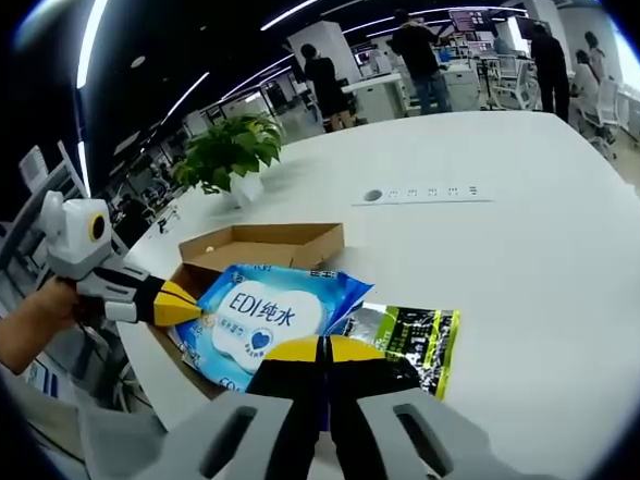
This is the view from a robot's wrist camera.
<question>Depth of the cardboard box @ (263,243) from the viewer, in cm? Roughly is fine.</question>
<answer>Maybe 48 cm.</answer>
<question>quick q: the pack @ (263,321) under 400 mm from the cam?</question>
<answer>yes</answer>
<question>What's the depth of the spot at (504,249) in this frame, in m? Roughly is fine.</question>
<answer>0.25 m.</answer>
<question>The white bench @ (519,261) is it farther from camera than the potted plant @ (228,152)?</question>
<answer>no</answer>
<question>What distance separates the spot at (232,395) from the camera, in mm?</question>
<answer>Looks like 58 mm.</answer>
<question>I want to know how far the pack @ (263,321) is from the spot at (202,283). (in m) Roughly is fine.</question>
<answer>It's about 0.32 m.</answer>
